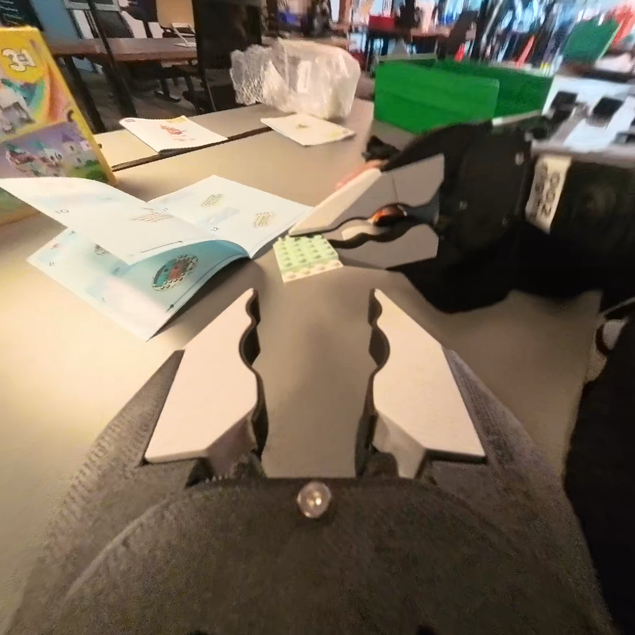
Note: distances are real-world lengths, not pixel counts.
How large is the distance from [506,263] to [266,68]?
2.229ft

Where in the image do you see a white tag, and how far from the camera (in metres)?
[548, 192], 0.160 metres

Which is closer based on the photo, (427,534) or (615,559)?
(427,534)

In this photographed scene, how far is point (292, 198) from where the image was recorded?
362 millimetres

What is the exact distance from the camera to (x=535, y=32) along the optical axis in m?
3.39

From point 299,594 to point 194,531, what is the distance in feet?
0.07

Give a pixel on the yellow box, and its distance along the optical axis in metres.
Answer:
(37, 113), 0.270 metres

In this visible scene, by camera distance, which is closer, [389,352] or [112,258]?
[389,352]

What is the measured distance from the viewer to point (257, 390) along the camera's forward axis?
0.08 meters

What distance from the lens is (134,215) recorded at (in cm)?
21.6

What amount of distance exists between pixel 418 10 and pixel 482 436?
204.43 inches

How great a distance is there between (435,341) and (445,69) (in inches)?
33.60

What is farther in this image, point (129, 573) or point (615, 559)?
point (615, 559)

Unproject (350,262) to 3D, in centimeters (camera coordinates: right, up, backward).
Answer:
(2.2, 3.8, -18.2)

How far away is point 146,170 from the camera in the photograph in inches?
15.40

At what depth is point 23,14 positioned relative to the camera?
12.063 feet

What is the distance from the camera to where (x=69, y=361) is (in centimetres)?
18.7

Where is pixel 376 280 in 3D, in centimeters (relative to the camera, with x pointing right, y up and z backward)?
(5.8, 3.6, -26.1)

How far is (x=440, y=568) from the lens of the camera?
0.04m
